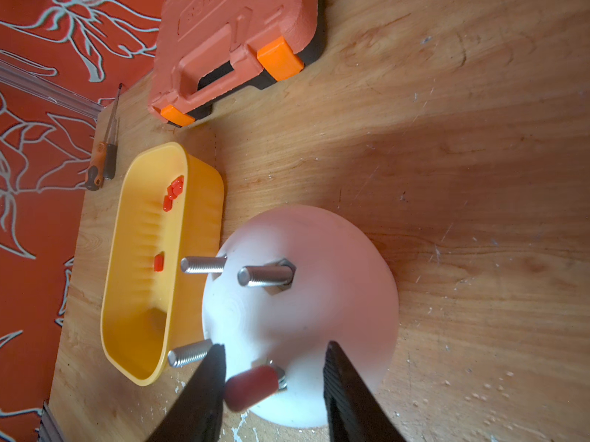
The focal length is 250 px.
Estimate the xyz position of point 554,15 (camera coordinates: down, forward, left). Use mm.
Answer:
(-121, 167, -163)

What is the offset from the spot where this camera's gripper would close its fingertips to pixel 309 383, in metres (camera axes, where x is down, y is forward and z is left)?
(0.015, 0.011, -0.012)

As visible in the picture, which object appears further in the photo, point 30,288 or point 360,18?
point 30,288

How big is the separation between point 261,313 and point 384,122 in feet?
0.59

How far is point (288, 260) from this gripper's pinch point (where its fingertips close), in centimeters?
3.9

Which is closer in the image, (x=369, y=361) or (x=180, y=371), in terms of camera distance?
(x=369, y=361)

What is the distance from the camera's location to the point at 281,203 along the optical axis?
26.2 centimetres

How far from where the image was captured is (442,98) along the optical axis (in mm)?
194

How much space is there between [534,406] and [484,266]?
0.07m

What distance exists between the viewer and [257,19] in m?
0.23

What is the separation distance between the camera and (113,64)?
20.78 inches

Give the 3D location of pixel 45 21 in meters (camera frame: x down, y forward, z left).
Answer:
(-0.358, 0.430, 0.480)

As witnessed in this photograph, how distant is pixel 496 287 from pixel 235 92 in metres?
0.33

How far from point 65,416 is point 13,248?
0.39m

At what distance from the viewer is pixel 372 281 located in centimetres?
13.2

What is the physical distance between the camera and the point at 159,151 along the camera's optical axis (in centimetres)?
29.7

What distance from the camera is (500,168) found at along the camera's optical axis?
17.0 centimetres

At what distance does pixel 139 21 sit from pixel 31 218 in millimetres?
534

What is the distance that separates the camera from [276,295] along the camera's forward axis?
0.11 m

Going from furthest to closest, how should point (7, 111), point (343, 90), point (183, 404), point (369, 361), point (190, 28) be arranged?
point (7, 111) > point (190, 28) > point (343, 90) > point (369, 361) > point (183, 404)

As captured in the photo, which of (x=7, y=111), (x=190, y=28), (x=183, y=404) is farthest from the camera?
(x=7, y=111)

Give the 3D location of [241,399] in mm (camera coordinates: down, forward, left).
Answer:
(59, 87, 19)

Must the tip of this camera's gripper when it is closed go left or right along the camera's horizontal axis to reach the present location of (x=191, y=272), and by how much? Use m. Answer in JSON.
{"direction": "left", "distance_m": 0.045}

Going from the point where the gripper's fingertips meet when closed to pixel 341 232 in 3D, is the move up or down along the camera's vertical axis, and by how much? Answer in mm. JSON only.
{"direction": "up", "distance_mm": 43}

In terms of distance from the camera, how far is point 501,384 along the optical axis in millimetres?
157

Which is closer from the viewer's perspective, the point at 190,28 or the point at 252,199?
the point at 252,199

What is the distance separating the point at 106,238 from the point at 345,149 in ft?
1.79
